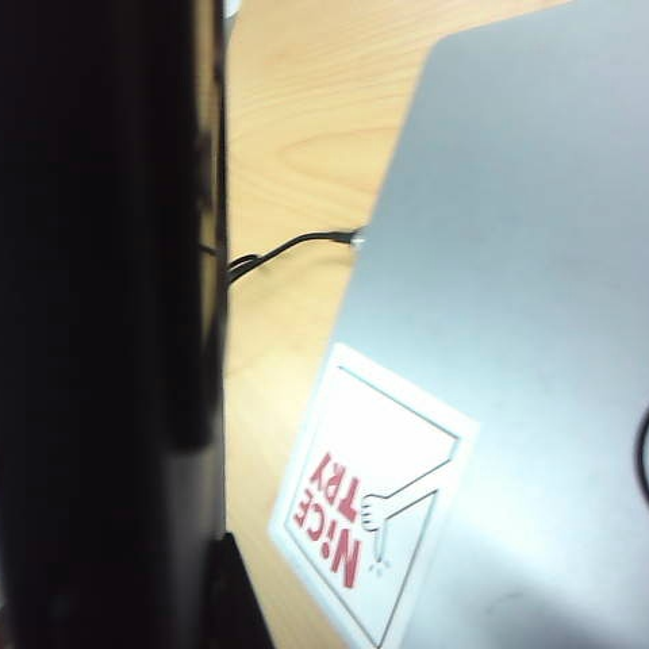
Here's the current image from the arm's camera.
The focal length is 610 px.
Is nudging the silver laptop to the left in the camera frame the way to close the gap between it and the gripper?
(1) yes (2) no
1
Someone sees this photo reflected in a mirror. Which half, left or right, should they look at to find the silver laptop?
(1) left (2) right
1
